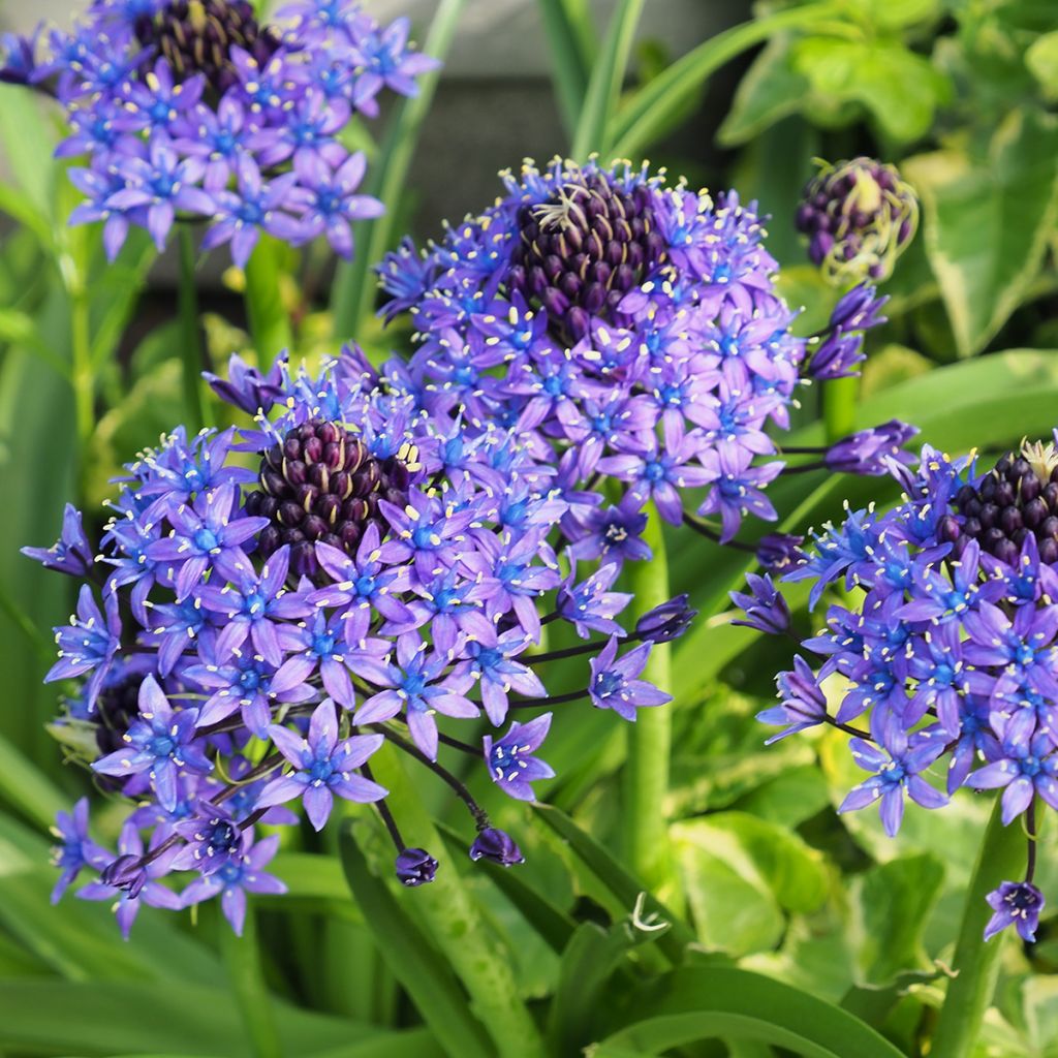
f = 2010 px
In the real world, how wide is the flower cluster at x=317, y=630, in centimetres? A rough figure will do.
About 10 centimetres, judging by the image.
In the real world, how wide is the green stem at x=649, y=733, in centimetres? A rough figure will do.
About 1 centimetre, judging by the image.
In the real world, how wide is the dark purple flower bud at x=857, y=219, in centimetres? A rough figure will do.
About 3 centimetres, judging by the image.
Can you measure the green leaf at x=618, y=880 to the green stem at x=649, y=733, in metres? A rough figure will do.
Approximately 0.04 metres.
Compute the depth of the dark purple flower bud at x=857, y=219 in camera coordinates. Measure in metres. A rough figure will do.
Roughly 0.47 metres from the viewpoint.
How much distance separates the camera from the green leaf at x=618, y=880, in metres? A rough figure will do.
Maybe 0.41 metres.
